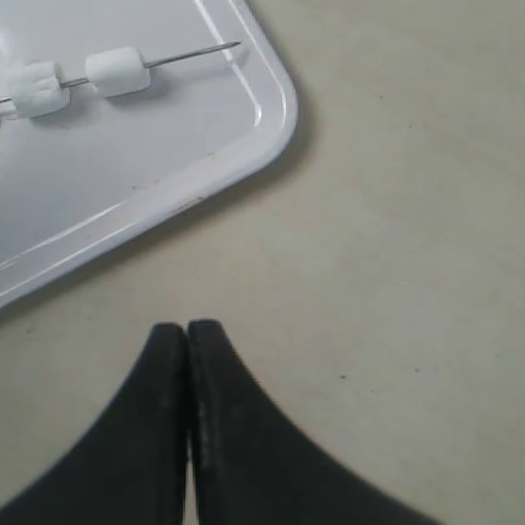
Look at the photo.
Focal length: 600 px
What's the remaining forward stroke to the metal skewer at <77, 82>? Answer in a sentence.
Along the gripper's pointing direction, the metal skewer at <77, 82> lies ahead of the fingertips by 7.9 in.
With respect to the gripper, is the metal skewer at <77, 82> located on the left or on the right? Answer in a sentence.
Relative to the gripper, the metal skewer at <77, 82> is on the left.
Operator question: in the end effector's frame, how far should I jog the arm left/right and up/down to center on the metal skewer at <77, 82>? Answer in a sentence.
To line the gripper up with the metal skewer at <77, 82> in its own frame, it should move 2.0 in left and 1.0 in up.
